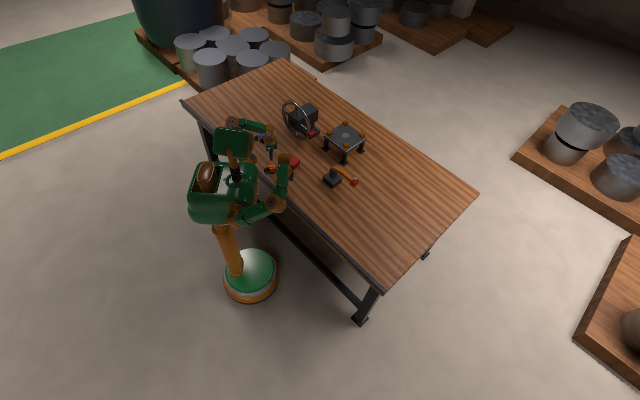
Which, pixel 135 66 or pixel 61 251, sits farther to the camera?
pixel 135 66

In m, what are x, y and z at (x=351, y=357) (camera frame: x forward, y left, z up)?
(2.237, -0.219, -1.097)

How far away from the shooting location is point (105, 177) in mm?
2998

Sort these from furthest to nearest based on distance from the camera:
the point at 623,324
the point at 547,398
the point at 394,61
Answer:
the point at 394,61
the point at 623,324
the point at 547,398

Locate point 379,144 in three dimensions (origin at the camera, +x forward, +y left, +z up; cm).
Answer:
(228.6, -42.3, 39.5)

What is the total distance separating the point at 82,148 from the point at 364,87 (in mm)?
3206

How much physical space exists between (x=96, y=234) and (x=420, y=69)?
425.3 cm

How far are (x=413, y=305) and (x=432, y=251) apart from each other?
20.99 inches

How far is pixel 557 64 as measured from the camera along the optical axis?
4.786m

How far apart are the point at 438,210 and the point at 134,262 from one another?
7.550ft

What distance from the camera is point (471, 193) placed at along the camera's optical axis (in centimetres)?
207.6

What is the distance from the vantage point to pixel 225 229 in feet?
5.950

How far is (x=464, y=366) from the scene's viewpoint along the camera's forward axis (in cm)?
225.3

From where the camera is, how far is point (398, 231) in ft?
6.129

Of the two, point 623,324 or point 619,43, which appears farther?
point 619,43

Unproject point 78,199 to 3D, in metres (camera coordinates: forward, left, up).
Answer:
(2.837, 2.133, 0.004)

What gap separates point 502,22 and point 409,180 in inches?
188.47

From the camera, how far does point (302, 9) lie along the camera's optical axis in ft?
15.727

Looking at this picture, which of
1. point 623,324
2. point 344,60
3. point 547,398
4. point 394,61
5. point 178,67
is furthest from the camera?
point 394,61

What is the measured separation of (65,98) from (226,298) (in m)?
3.073

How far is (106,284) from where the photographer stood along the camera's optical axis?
95.14 inches

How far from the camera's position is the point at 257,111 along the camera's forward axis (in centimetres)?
240.4

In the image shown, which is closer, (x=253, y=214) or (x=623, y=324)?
(x=253, y=214)
